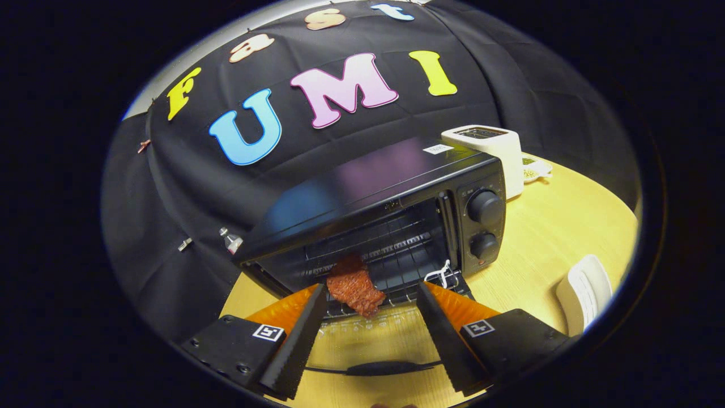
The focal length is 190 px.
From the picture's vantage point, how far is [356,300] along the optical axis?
0.18m

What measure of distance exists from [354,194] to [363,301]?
0.13 m

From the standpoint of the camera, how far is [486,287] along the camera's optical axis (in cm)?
20.1

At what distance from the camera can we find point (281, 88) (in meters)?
0.50

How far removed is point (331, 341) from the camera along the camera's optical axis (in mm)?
213

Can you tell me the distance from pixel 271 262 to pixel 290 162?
1.759 ft

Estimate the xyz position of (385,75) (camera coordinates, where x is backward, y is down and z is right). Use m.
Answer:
(-0.526, -0.605, 0.066)

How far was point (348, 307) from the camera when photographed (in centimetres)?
20.2

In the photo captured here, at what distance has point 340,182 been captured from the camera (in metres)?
0.23

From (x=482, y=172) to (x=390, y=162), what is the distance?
4.79 inches

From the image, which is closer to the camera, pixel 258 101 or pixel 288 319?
pixel 288 319

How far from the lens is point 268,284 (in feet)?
0.68

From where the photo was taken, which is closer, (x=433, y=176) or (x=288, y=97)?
(x=433, y=176)

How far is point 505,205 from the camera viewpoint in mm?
152

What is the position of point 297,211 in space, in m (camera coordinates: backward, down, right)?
(-0.214, -0.001, -0.087)

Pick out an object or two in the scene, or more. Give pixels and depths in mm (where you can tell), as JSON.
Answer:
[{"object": "wire rack", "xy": [396, 266]}, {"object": "wooden worktop", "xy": [544, 243]}, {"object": "black toaster oven", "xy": [384, 209], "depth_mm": 149}, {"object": "white toaster", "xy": [490, 150], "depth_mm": 255}]

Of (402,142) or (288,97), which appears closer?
(402,142)

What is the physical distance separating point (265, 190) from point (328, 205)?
618mm
